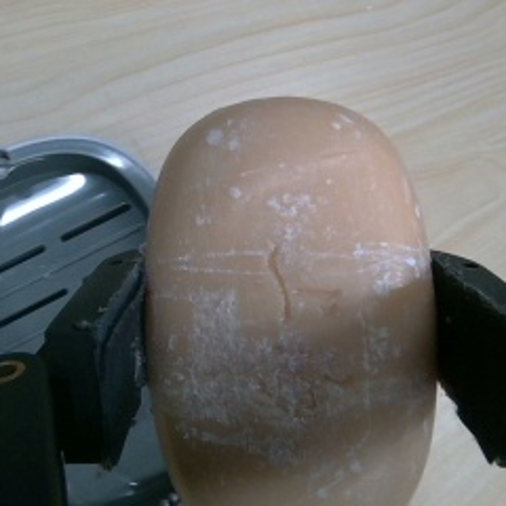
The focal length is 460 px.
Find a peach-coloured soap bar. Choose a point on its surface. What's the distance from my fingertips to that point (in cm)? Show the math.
Where the fingertips would meet: pixel (285, 283), depth ≈ 11.4 cm
Peach-coloured soap bar: pixel (292, 374), depth ≈ 7.1 cm
Forward = object depth − fingertip depth = 7.1 − 11.4 = -4.3 cm
Right of the fingertips ≈ -0.3 cm
Down from the fingertips ≈ 1.1 cm
Total distance = √(forward² + right² + down²) = √((-4.3)² + (-0.3)² + 1.1²) = 4.4 cm
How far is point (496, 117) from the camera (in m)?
0.294
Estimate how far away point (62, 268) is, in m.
0.186
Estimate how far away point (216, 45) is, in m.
0.234
